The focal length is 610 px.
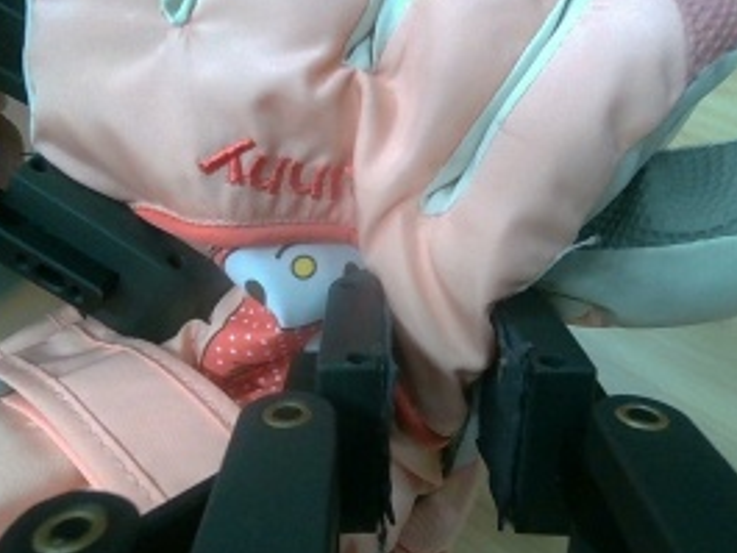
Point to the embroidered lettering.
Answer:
(276, 173)

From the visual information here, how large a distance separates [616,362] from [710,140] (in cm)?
12.3

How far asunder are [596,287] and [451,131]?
3.3 cm

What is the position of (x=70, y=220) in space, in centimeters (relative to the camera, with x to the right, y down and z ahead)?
(-4.6, -0.9, 9.4)

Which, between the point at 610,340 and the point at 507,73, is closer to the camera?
the point at 507,73

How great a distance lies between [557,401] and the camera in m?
0.075

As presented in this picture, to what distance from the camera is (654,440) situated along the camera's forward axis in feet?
0.212

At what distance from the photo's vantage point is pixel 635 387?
0.228 metres

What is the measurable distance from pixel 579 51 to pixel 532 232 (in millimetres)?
23

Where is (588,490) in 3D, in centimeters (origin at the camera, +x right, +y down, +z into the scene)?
(2.7, 2.7, 7.5)

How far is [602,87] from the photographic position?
73mm

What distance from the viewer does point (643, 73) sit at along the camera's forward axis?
7.3 centimetres

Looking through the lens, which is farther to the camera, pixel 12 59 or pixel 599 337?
pixel 599 337

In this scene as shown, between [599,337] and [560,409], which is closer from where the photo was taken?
[560,409]

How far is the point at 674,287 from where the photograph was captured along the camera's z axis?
0.089 metres

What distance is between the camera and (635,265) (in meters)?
0.089

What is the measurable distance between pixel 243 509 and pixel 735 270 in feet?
0.246

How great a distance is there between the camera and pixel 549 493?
7.9cm
